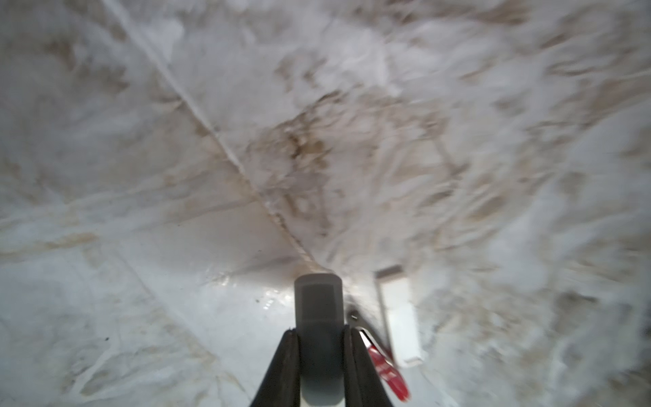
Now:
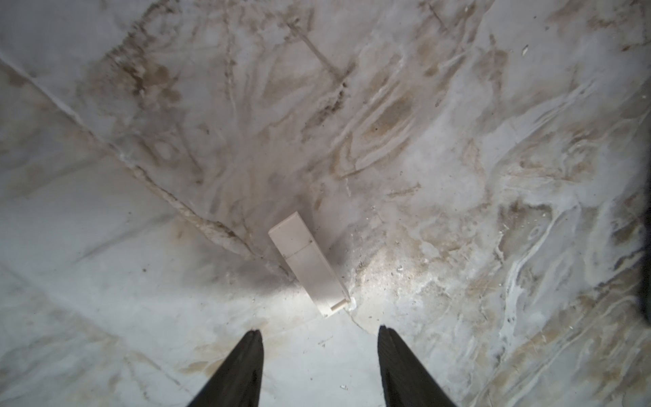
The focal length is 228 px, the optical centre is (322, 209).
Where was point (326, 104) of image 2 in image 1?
[439, 190]
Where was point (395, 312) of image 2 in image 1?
[456, 369]
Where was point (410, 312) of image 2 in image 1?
[469, 371]
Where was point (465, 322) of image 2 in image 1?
[513, 386]
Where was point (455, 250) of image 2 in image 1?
[516, 323]
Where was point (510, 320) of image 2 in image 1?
[549, 390]
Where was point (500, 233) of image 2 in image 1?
[554, 315]
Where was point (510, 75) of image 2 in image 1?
[583, 192]
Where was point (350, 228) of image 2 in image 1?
[436, 292]
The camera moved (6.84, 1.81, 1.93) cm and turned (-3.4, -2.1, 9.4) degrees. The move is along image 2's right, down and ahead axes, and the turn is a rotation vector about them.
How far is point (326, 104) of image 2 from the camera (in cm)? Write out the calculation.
In image 1: (439, 190)
Lens distortion: small
Corrected for the turn = (439, 190) rotated by (3.4, 2.1, -9.4) degrees = (445, 156)
Parallax in x = 445 - 326 = 119 px
Pixels from centre = 445 - 322 = 123 px
Depth = (focal length * move right - pixels from centre * move ahead) / parallax = (228 * 6.84 - 123 * 1.93) / 119 = (1559.52 - 237.39) / 119 = 1322.13 / 119 = 11.1 cm
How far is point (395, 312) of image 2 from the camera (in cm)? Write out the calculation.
In image 1: (456, 369)
Lens distortion: small, but non-square pixels can throw off triangulation
Estimated depth ≈ 13.7 cm
